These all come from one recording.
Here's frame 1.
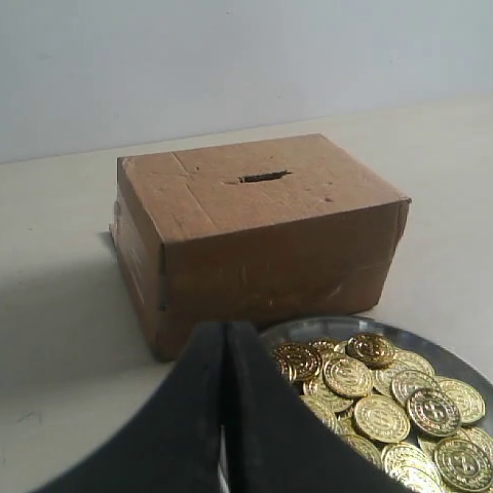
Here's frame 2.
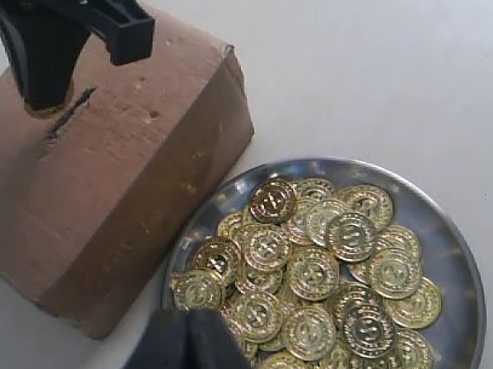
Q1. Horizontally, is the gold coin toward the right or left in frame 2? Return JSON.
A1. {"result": "right"}

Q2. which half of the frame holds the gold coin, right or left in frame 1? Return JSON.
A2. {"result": "right"}

